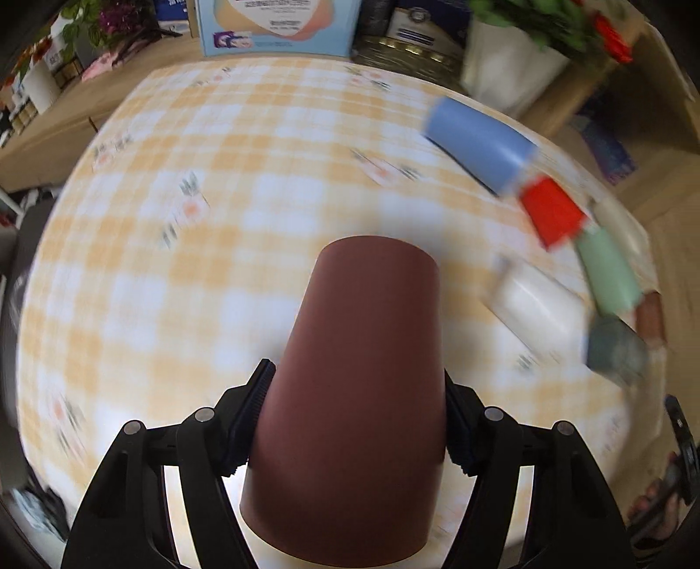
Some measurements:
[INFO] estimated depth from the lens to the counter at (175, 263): 17.1 cm.
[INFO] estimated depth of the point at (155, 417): 13.7 cm.
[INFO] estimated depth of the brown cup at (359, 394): 7.0 cm.
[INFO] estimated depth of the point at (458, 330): 19.3 cm.
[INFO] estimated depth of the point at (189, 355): 15.6 cm.
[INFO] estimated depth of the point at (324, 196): 20.6 cm.
